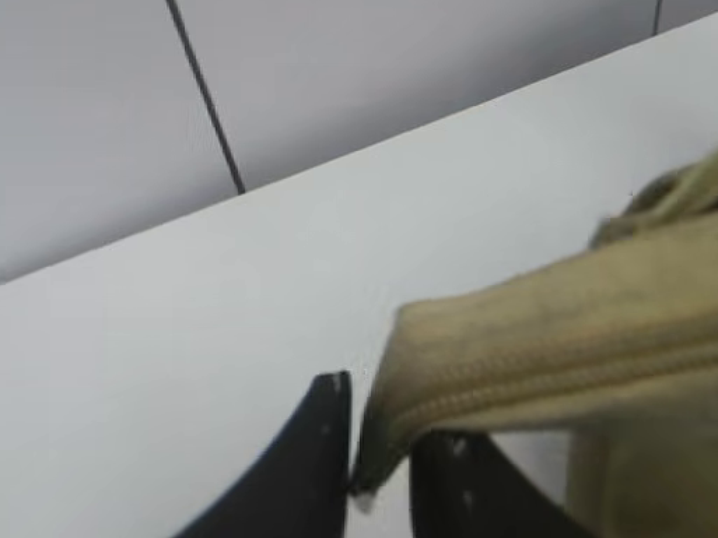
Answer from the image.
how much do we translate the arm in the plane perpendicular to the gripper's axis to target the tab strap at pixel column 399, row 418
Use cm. 0.3 cm right / 1.5 cm up.
